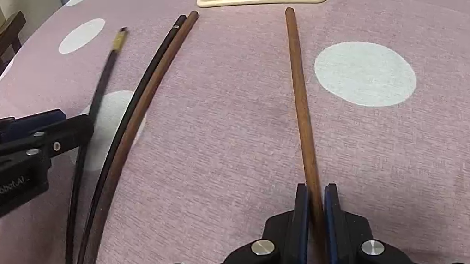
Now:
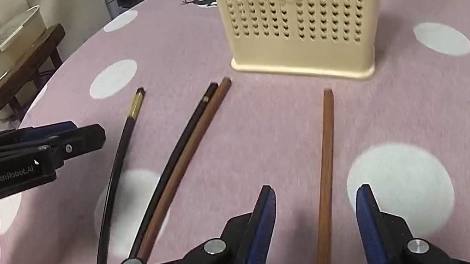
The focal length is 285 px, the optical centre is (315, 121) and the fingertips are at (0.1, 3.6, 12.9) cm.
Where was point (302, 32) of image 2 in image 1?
out of view
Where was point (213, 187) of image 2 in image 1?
[188, 89]
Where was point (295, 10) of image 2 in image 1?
out of view
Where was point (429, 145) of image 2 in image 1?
[385, 42]
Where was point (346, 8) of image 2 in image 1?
out of view
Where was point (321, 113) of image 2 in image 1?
[285, 24]
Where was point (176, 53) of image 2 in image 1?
[142, 6]
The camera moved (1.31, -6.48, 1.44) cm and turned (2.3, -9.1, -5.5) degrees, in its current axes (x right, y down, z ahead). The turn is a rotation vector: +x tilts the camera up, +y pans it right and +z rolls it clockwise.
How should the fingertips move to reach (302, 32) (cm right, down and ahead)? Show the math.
In image 1: out of view, so can't triangulate
Depth ≈ 22.0 cm
Right of the camera ≈ -1.1 cm
Down from the camera ≈ -7.1 cm
From the fingertips = (right, down, depth) − fingertips = (-1.1, -7.1, 22.0) − (0.1, 3.6, 12.9) = (-1.2, -10.7, 9.1) cm
Between the fingers? no
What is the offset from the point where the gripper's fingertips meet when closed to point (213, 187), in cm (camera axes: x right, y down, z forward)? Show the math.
In image 1: (188, 89)
Lens distortion: too large to triangulate
Depth ≈ 17.6 cm
Right of the camera ≈ -6.8 cm
Down from the camera ≈ 4.3 cm
From the fingertips = (right, down, depth) − fingertips = (-6.8, 4.3, 17.6) − (0.1, 3.6, 12.9) = (-6.9, 0.7, 4.7) cm
Between the fingers? no
